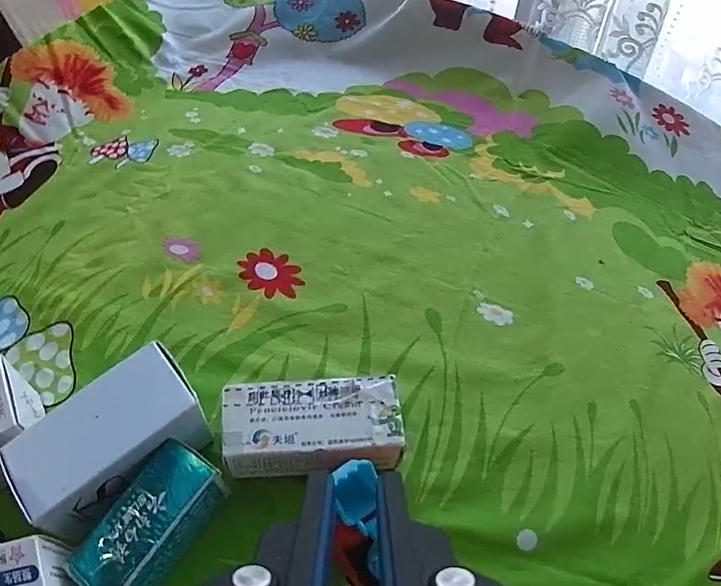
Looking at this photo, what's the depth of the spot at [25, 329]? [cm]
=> It's 23.0 centimetres away.
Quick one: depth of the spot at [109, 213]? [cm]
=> Roughly 29.5 centimetres from the viewpoint.
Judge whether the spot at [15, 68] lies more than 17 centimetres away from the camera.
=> yes
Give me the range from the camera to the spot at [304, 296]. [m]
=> 0.259 metres or so.
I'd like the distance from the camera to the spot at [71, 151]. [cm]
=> 34.3 centimetres or so.
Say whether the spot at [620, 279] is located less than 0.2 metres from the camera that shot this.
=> no
